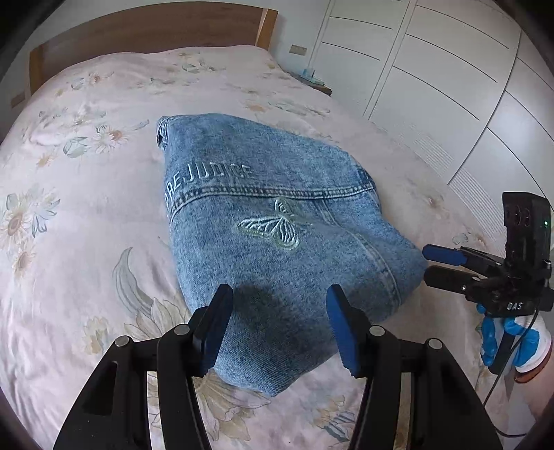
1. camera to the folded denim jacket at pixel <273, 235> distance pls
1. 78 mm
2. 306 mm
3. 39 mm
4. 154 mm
4. 154 mm
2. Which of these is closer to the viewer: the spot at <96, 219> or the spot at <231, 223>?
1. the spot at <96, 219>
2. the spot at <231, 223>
2. the spot at <231, 223>
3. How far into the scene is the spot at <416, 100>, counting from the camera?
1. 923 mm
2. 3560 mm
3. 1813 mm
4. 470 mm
1. 923 mm
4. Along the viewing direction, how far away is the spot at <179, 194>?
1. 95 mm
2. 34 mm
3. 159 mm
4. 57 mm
3. 159 mm
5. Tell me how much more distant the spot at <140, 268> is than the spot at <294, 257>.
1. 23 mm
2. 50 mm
1. 23 mm
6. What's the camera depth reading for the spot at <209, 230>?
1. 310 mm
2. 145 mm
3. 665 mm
2. 145 mm
